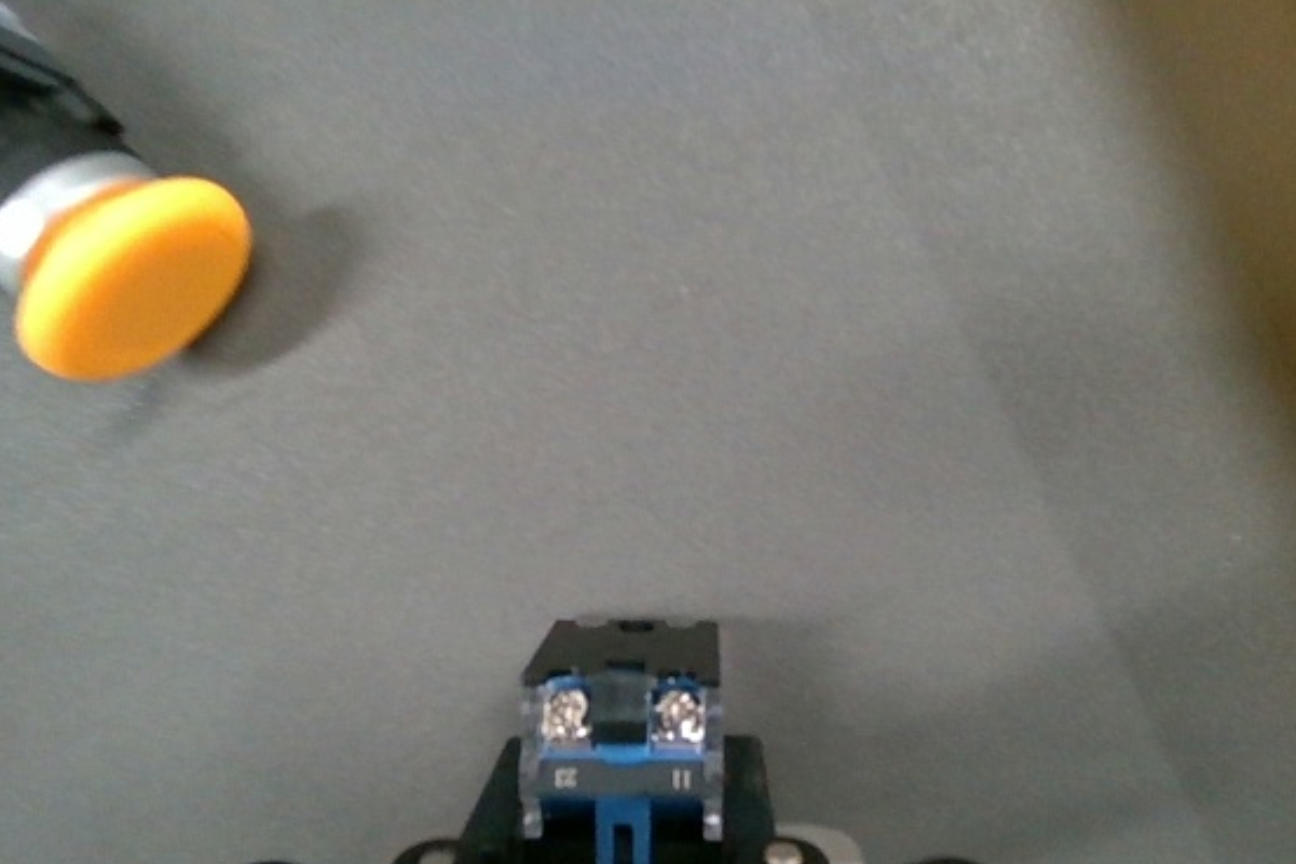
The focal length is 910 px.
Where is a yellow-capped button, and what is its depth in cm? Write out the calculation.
Pixel: (132, 275)
Endpoints: (19, 339), (244, 214)
Size in pixels = sqrt((244 - 19)**2 + (339 - 214)**2) = 257 px
Real size ~ 3.7 cm
Depth = focal length * real size / size in pixels = 910 * 3.7 / 257 = 13.1 cm
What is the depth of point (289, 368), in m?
0.162
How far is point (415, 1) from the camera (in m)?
0.155
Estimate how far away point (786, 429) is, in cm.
16.0
